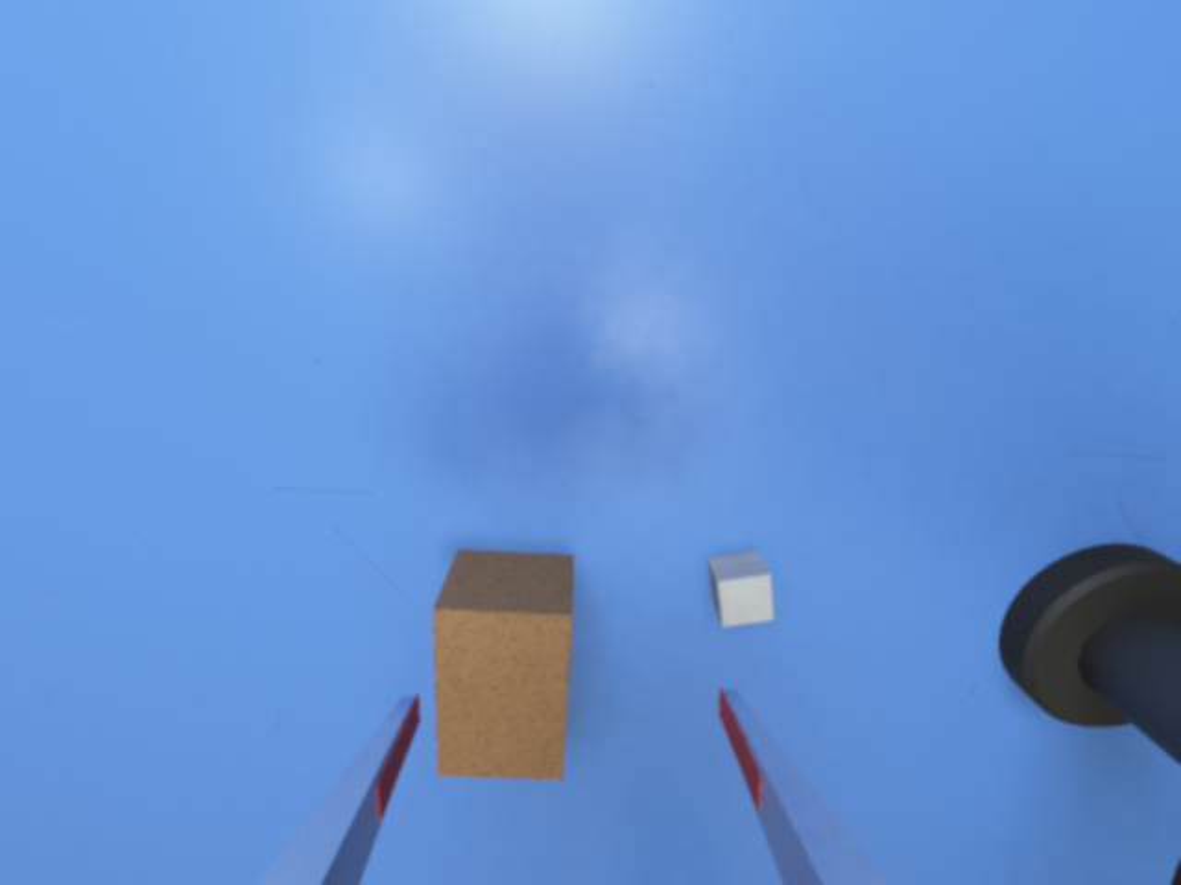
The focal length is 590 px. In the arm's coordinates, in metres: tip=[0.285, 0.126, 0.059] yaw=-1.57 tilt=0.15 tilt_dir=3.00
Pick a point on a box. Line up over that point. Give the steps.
Box: at (502, 664)
Going straight down, the gripper lands at: (575, 507)
Error right in the picture ≈ -0.028 m
Error up in the picture ≈ -0.045 m
Picture right, in the arm's axes = (cos(yaw), sin(yaw)) = (cos(-1.57), sin(-1.57)) = (0.001, -1.000)
Picture up, in the arm's axes = (-sin(yaw), cos(yaw)) = (1.000, 0.001)
Move = error right · picture right + error up · picture up = -0.028 · (0.001, -1.000) + (-0.045) · (1.000, 0.001) = (-0.045, 0.028) m
New position = tip + move = (0.285, 0.126) + (-0.045, 0.028) = (0.240, 0.154) m
Length of the move = √((-0.045)² + 0.028²) = 0.053 m
Lined up to begin with (within 0.02 m)? 0.053 ≥ 0.02, so no
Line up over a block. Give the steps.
Block: at (740, 589)
Going straight down, the gripper lands at: (575, 507)
Error right in the picture ≈ 0.070 m
Error up in the picture ≈ -0.027 m
Picture right, in the arm's axes = (cos(yaw), sin(yaw)) = (cos(-1.57), sin(-1.57)) = (0.001, -1.000)
Picture up, in the arm's axes = (-sin(yaw), cos(yaw)) = (1.000, 0.001)
Move = error right · picture right + error up · picture up = 0.070 · (0.001, -1.000) + (-0.027) · (1.000, 0.001) = (-0.027, -0.070) m
New position = tip + move = (0.285, 0.126) + (-0.027, -0.070) = (0.258, 0.056) m
Length of the move = √((-0.027)² + (-0.070)²) = 0.075 m
Lined up to begin with (within 0.02 m)? 0.075 ≥ 0.02, so no
